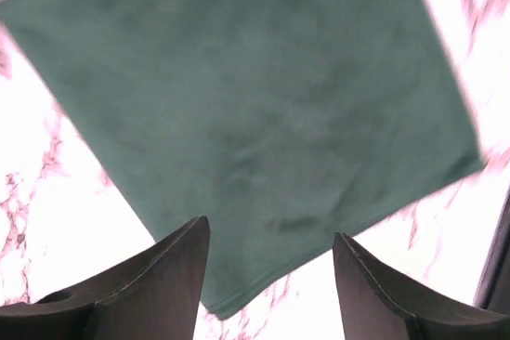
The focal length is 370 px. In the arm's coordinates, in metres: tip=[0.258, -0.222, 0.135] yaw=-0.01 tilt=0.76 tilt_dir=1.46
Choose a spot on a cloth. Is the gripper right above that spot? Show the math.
Cloth: pixel (282, 103)
Spot straight below the gripper: (258, 203)
Offset right in the image ≈ 0.017 m
Offset up in the image ≈ 0.069 m
Image right, in the arm's axes = (cos(yaw), sin(yaw)) = (cos(-0.01), sin(-0.01)) = (1.000, -0.010)
Image up, in the arm's axes = (-sin(yaw), cos(yaw)) = (0.010, 1.000)
Move = offset right × image right + offset up × image up = 0.017 × (1.000, -0.010) + 0.069 × (0.010, 1.000) = (0.018, 0.069) m
Goal = tip + move = (0.258, -0.222) + (0.018, 0.069) = (0.276, -0.153) m
Distance to move = √(0.018² + 0.069²) = 0.071 m
Lined up (within 0.02 m)? 0.071 ≥ 0.02, so no
